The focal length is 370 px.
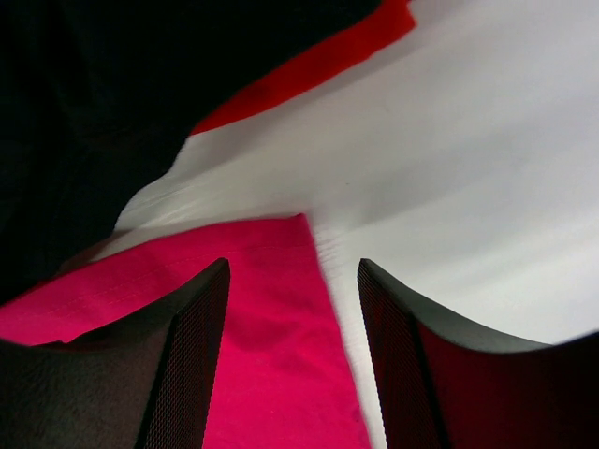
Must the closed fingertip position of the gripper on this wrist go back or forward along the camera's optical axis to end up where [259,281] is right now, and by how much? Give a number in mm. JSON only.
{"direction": "forward", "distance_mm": 21}

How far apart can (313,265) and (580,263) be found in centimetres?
13.3

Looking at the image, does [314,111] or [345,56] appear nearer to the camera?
[345,56]

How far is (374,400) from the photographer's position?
0.210 meters

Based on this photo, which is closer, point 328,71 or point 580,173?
point 328,71

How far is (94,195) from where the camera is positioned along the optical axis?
120 millimetres

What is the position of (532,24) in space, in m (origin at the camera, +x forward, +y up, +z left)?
(0.137, 0.076, -0.087)

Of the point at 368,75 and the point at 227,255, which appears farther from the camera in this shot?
the point at 227,255

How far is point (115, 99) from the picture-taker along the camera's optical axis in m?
0.071

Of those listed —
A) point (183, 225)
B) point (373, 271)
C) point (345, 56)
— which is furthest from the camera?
point (183, 225)

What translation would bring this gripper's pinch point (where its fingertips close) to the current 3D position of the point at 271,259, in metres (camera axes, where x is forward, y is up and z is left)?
(0.017, 0.003, 0.010)

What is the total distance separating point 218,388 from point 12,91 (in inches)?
6.64

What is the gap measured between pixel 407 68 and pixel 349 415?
185 mm

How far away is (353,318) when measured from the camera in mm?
186

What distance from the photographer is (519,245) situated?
0.174m

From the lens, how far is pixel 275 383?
197 mm

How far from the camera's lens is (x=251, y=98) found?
0.372 feet

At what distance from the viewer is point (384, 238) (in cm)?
16.9

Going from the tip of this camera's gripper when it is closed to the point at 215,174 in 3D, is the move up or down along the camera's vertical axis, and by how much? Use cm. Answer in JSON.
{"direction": "up", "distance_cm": 4.0}

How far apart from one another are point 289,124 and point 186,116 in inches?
2.50

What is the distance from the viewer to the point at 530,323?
193 mm

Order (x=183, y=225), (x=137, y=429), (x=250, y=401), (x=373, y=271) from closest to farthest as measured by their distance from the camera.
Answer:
(x=137, y=429) → (x=373, y=271) → (x=183, y=225) → (x=250, y=401)

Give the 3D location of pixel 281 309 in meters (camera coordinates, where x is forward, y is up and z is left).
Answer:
(0.177, -0.040, 0.009)

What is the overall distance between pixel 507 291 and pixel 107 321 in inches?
7.65

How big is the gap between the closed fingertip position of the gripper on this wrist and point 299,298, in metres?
0.031

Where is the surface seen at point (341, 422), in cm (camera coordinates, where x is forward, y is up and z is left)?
(21.3, -11.4, -2.4)
